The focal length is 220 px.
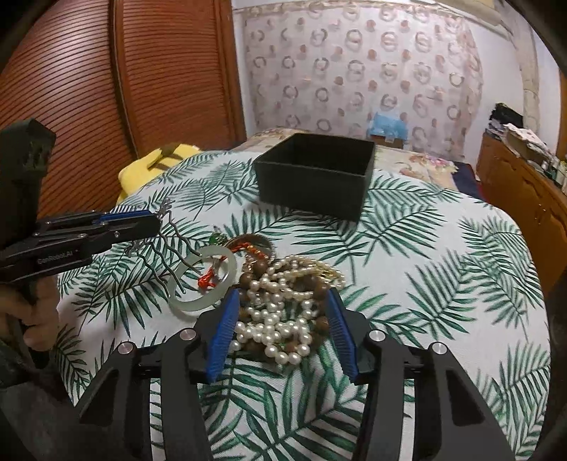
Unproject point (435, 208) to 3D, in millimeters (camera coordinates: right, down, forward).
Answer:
(204, -41, 237)

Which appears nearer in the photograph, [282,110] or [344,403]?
[344,403]

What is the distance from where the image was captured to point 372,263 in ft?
0.608

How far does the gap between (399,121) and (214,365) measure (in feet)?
7.026

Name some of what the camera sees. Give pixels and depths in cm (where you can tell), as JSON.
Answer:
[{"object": "green pendant", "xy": [216, 240], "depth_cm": 22.3}, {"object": "pale jade bangle", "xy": [198, 301]}, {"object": "comb", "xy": [162, 237]}]

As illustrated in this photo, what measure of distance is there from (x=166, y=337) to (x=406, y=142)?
7.165 feet

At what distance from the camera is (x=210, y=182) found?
33.8 cm

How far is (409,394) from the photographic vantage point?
9.7 centimetres

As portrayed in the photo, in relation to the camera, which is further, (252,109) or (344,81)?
(252,109)

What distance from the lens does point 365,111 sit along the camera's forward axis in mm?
1665

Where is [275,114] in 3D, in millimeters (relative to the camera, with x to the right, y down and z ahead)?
(-68, -1306, 2014)

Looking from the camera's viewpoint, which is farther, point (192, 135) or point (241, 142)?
point (241, 142)

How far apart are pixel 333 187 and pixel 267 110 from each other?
2.243 metres

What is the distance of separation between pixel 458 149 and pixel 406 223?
205.2 centimetres

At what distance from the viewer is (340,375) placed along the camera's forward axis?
0.118 m

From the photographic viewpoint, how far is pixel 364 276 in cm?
17.6

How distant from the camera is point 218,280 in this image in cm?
18.0

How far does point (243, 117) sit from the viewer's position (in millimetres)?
2133
